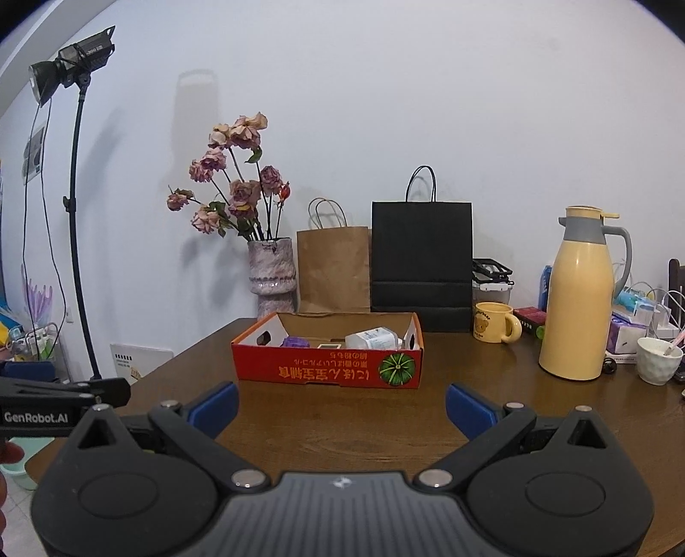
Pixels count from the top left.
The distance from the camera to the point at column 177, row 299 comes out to 105.3 cm.
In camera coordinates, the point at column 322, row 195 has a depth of 87.6 cm.
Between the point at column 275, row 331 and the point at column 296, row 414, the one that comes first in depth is the point at column 296, row 414.
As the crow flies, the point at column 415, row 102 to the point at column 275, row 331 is 74.0 cm.
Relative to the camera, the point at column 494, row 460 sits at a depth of 6.3 cm.
